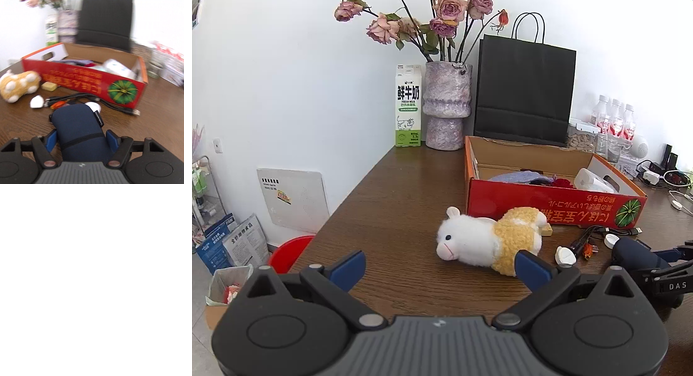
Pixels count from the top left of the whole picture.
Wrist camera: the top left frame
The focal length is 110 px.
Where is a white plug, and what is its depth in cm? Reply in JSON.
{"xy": [37, 101], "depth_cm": 21.5}
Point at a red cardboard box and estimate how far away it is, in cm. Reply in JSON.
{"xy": [76, 81], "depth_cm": 24.0}
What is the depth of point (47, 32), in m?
0.53
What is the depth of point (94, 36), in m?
0.44
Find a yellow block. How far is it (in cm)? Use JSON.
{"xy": [49, 86], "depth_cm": 26.2}
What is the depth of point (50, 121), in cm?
19.5
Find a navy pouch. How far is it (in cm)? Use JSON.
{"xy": [80, 128], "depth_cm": 12.3}
